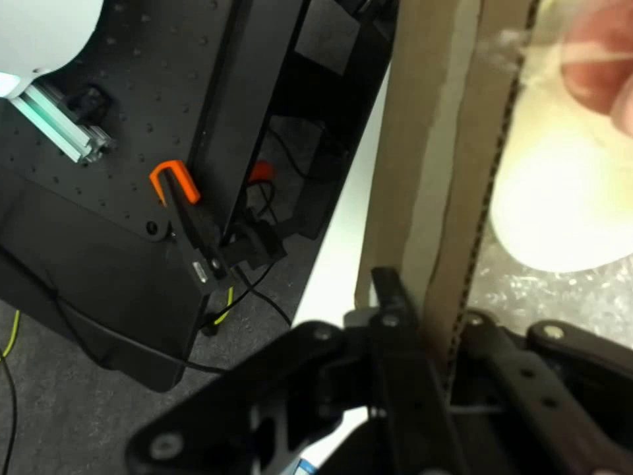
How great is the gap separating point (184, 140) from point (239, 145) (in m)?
0.045

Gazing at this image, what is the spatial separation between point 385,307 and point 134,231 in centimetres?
34.1

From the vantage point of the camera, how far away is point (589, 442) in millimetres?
77

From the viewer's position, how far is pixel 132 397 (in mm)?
1576

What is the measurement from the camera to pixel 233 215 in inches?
15.87

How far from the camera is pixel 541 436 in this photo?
0.080 m

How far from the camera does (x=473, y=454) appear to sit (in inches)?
3.36

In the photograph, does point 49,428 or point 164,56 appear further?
point 49,428

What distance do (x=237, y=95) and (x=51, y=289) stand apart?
0.863 feet

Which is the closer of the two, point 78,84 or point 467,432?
point 467,432

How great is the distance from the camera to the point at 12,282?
48.5cm

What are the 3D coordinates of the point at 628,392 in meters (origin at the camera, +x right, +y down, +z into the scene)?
(0.066, 0.033, 0.103)

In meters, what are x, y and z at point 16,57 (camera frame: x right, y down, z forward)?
(-0.217, -0.130, 0.349)

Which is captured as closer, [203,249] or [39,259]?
[203,249]

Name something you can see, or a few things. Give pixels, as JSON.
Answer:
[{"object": "box wall", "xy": [435, 165]}]

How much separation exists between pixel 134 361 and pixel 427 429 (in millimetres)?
443

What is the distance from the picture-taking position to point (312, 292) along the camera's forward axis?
1.085ft

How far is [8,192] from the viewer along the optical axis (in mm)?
460
